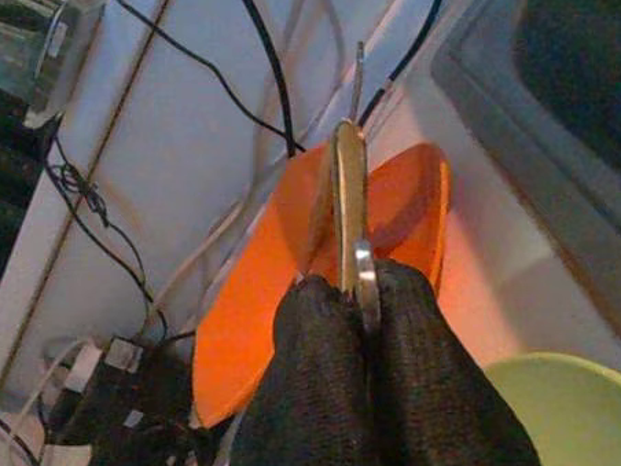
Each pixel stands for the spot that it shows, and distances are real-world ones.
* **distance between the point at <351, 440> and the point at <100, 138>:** 49 centimeters
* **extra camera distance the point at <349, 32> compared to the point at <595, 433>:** 32 centimeters
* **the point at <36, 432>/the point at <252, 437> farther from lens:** The point at <36, 432>
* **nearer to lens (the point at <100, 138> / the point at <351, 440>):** The point at <351, 440>
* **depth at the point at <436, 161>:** 30 centimeters
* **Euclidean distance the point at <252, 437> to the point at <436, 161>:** 25 centimeters
